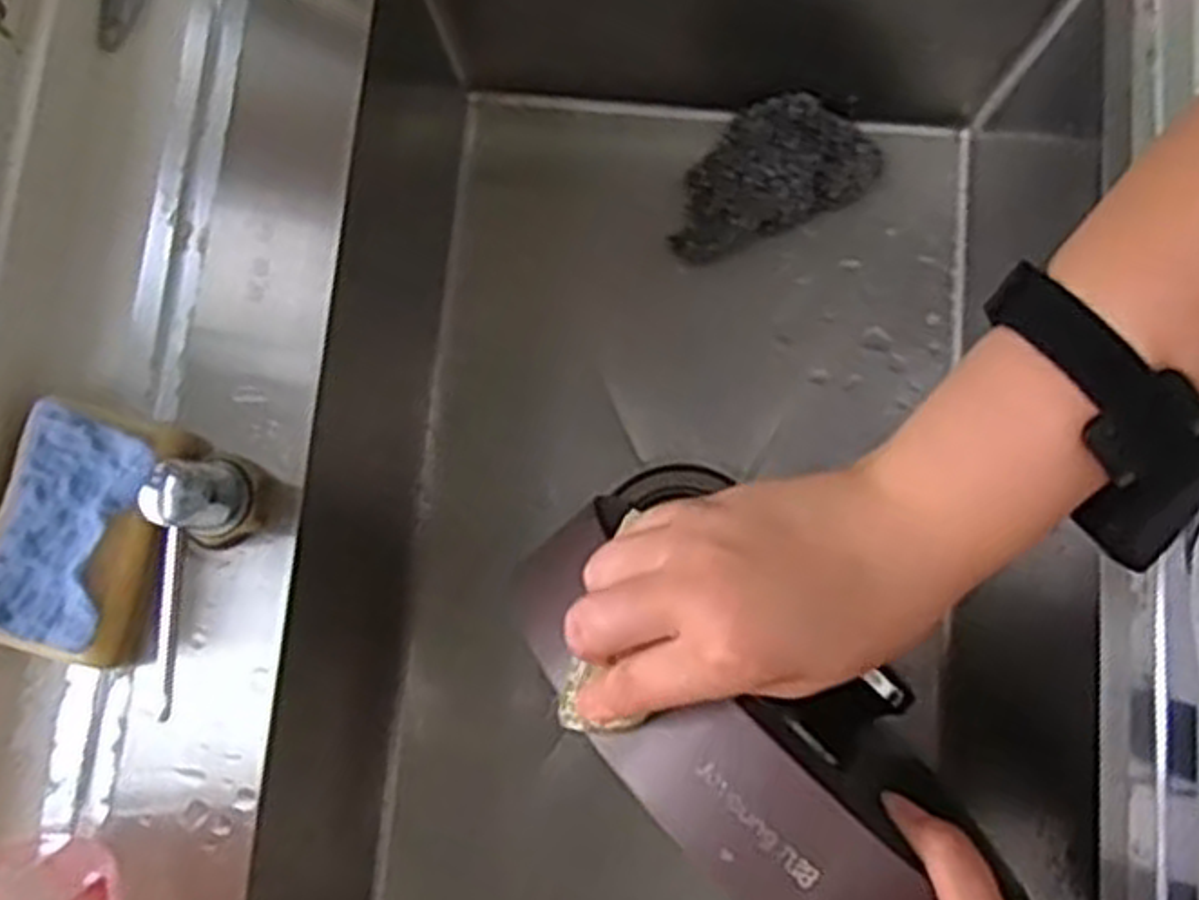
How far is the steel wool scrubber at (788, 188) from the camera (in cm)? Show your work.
Edge pixels: (669, 243), (880, 151)
Real size ≈ 14.6 cm
Size in pixels = sqrt((880 - 669)^2 + (243 - 151)^2) = 230 px
Focal length ≈ 1200 px
Distance = focal length * real size / size in pixels = 1200 * 14.6 / 230 = 76.2 cm
